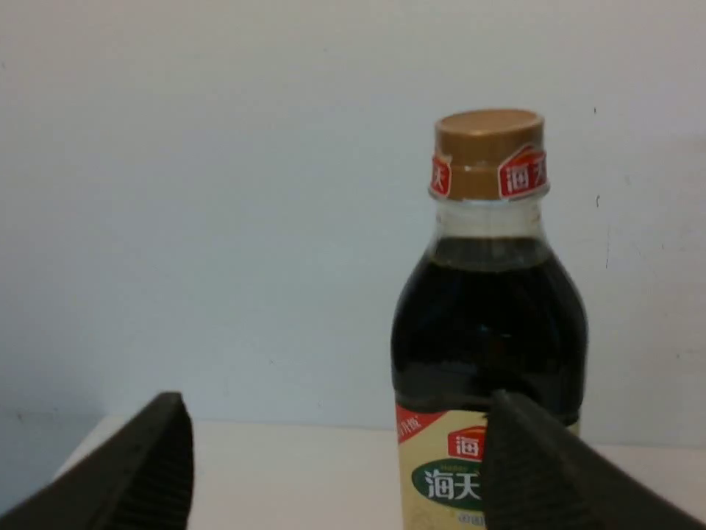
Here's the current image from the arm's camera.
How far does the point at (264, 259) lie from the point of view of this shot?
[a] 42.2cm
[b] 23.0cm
[a] 42.2cm
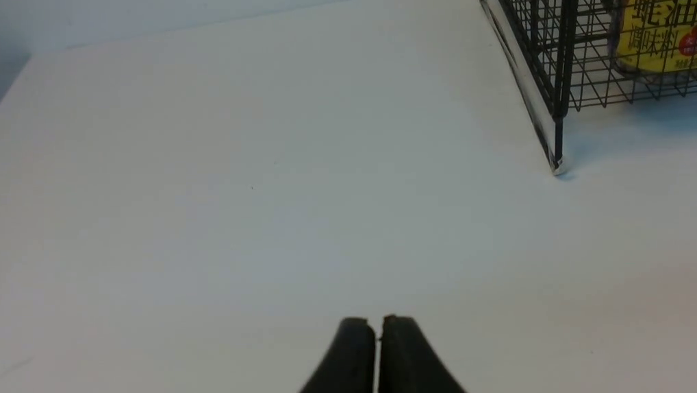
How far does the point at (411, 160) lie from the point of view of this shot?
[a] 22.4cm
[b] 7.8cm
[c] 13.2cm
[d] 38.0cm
[d] 38.0cm
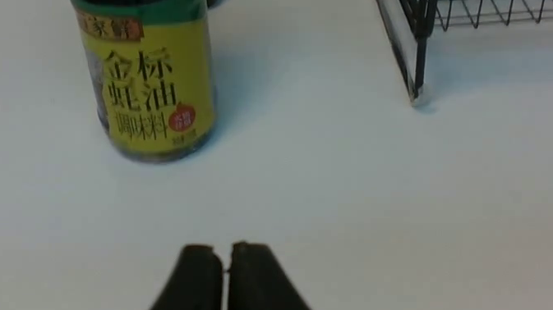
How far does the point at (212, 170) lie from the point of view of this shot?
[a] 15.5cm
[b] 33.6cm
[b] 33.6cm
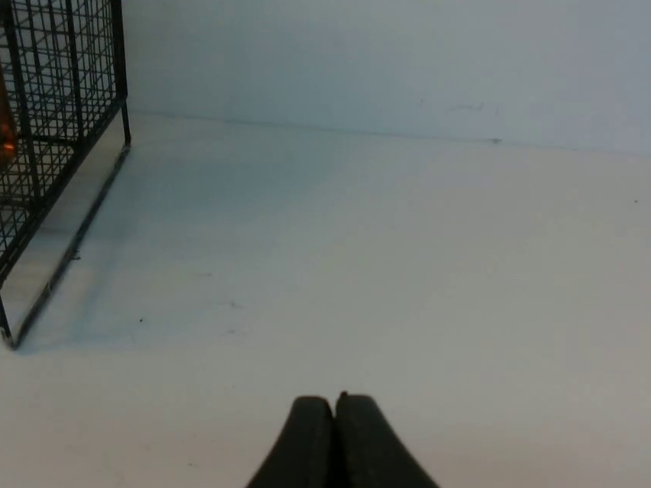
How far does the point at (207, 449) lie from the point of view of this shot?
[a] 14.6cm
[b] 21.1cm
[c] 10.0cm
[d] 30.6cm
[d] 30.6cm
